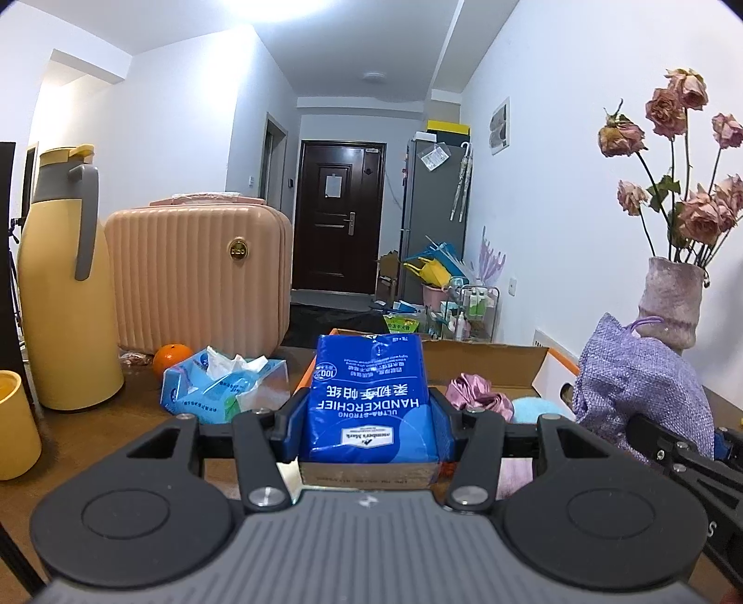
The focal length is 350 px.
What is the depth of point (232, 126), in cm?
231.3
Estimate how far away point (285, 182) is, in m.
4.016
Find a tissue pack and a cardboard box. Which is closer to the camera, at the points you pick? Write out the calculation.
Tissue pack: pixel (367, 405), depth: about 13.1 cm
Cardboard box: pixel (519, 372), depth: about 48.6 cm
Comparison: 13.1 < 48.6
Answer: tissue pack
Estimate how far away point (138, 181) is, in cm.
238.7
